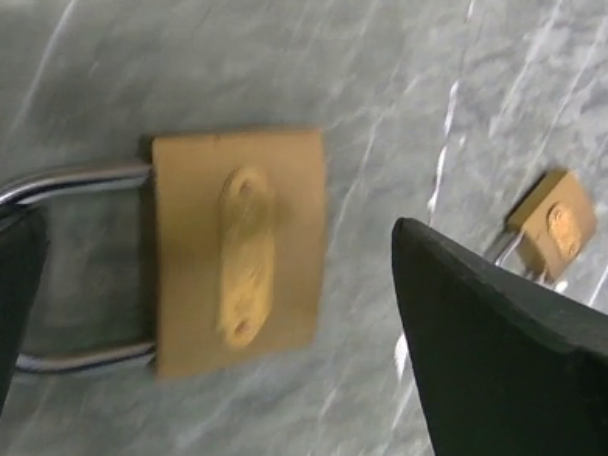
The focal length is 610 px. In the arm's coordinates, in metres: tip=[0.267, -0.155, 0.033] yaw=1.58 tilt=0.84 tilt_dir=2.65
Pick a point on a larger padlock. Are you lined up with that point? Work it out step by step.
Larger padlock: at (238, 195)
Where the gripper would land if lowered straight down: (203, 222)
Error right in the image ≈ 0.010 m
Error up in the image ≈ 0.006 m
Image right, in the arm's axes = (cos(yaw), sin(yaw)) = (cos(1.58), sin(1.58)) = (-0.009, 1.000)
Image up, in the arm's axes = (-sin(yaw), cos(yaw)) = (-1.000, -0.009)
Move = error right × image right + error up × image up = 0.010 × (-0.009, 1.000) + 0.006 × (-1.000, -0.009) = (-0.006, 0.010) m
Target = tip + move = (0.267, -0.155) + (-0.006, 0.010) = (0.261, -0.145) m
Length of the move = √((-0.006)² + 0.010²) = 0.012 m
Lined up (within 0.02 m)? 0.012 < 0.02, so yes
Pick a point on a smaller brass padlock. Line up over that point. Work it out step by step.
Smaller brass padlock: at (554, 221)
Where the gripper would land if lowered straight down: (203, 222)
Error right in the image ≈ 0.147 m
Error up in the image ≈ -0.019 m
Image right, in the arm's axes = (cos(yaw), sin(yaw)) = (cos(1.58), sin(1.58)) = (-0.009, 1.000)
Image up, in the arm's axes = (-sin(yaw), cos(yaw)) = (-1.000, -0.009)
Move = error right × image right + error up × image up = 0.147 × (-0.009, 1.000) + (-0.019) × (-1.000, -0.009) = (0.018, 0.147) m
Target = tip + move = (0.267, -0.155) + (0.018, 0.147) = (0.285, -0.008) m
Length of the move = √(0.018² + 0.147²) = 0.148 m
Lined up before the move (within 0.02 m)? 0.148 ≥ 0.02, so no
